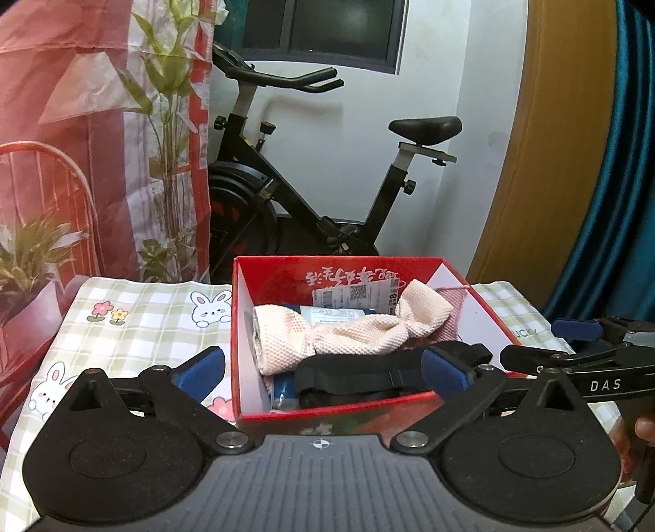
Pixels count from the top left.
1. So how far away from us is point (226, 263) in this picture?
1216 mm
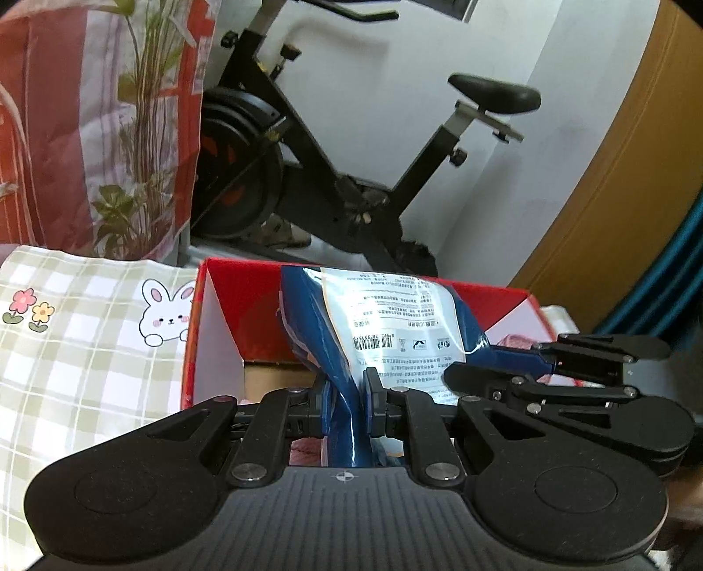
2. So how far away from us is point (277, 418) in this picture?
84 mm
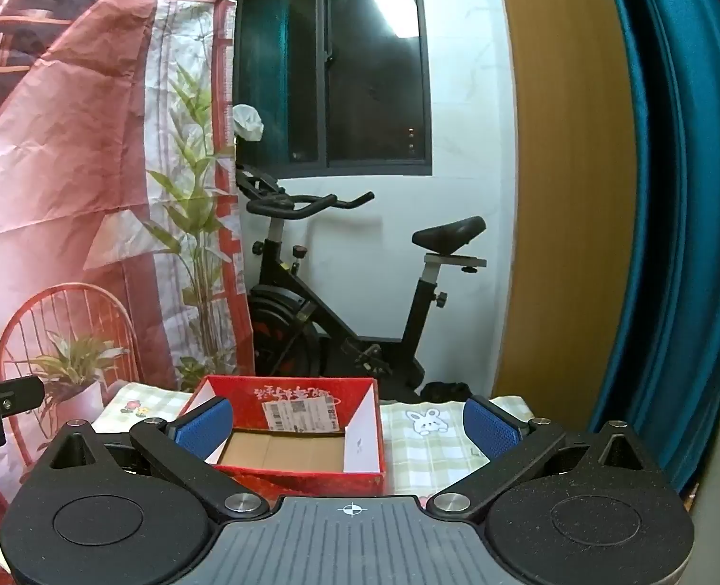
3. So how far away from us is point (586, 199) in this picture?
656 mm
